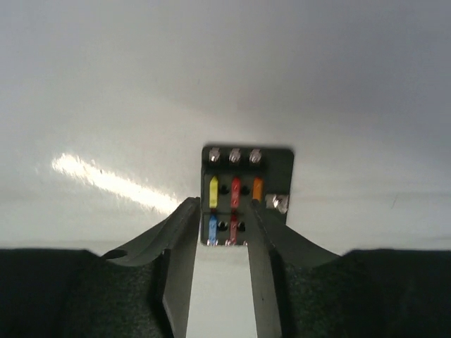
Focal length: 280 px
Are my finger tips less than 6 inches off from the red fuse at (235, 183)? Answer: Yes.
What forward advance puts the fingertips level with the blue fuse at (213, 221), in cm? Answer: Roughly 2.5 centimeters ahead of the tips.
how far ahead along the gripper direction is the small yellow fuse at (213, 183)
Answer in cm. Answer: Around 4.2 centimeters to go.
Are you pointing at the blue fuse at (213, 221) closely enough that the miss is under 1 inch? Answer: No.
